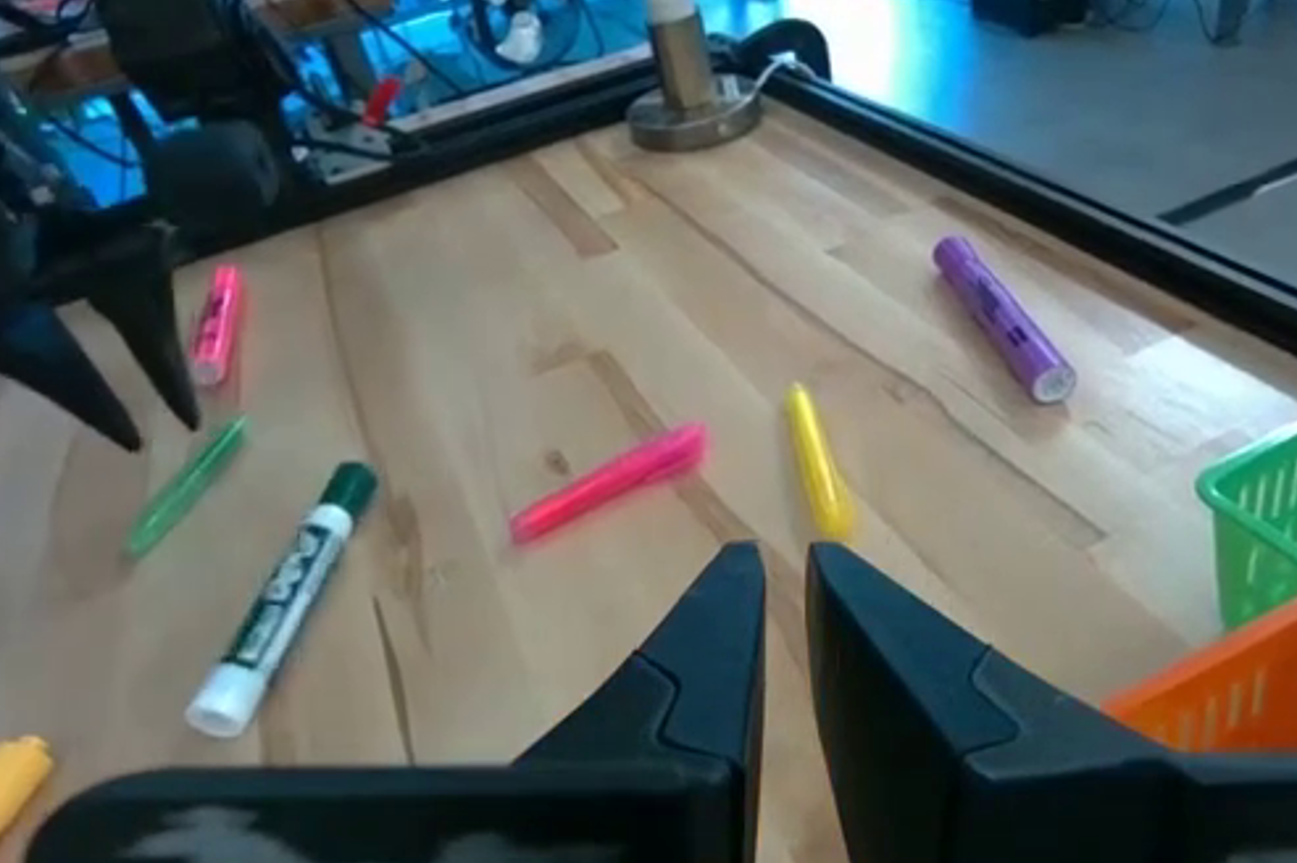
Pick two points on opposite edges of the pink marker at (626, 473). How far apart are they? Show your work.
Actual span ~ 8.3 cm
Endpoints: (510, 525), (705, 439)
Span in pixels = sqrt((705 - 510)**2 + (525 - 439)**2) = 213 px
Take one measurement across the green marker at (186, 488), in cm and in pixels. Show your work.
Actual span ~ 7.5 cm
Endpoints: (126, 549), (244, 432)
Span in pixels = sqrt((244 - 126)**2 + (549 - 432)**2) = 166 px
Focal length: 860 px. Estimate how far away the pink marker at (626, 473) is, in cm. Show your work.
Distance from the camera = focal length * actual span / span in pixels = 860 * 8.3 / 213 = 33.5 cm
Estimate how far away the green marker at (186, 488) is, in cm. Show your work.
Distance from the camera = focal length * actual span / span in pixels = 860 * 7.5 / 166 = 38.9 cm
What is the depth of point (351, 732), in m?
0.271
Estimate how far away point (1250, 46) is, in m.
2.875
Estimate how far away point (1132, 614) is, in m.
0.259
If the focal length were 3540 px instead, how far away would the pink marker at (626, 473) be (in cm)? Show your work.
Distance from the camera = focal length * actual span / span in pixels = 3540 * 8.3 / 213 = 137.9 cm
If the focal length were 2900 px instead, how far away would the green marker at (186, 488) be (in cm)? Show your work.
Distance from the camera = focal length * actual span / span in pixels = 2900 * 7.5 / 166 = 131.0 cm
